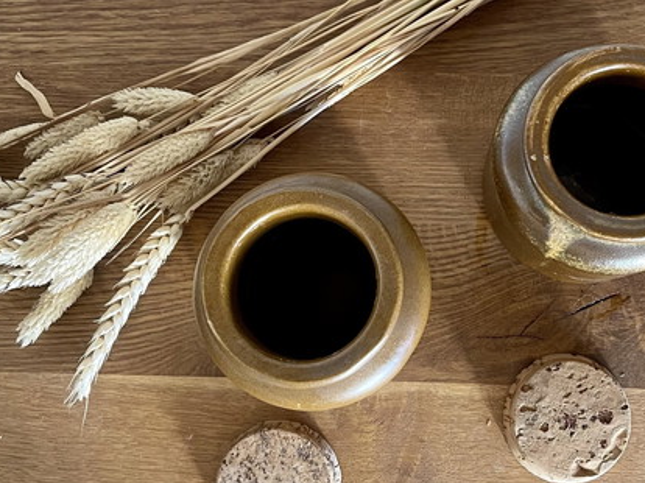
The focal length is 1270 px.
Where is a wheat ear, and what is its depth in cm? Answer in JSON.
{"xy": [125, 303], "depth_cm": 52.1}
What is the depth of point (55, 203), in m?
0.51
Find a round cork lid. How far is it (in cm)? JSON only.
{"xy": [567, 419], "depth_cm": 54.3}
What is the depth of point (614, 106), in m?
0.51
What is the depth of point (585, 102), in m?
0.51
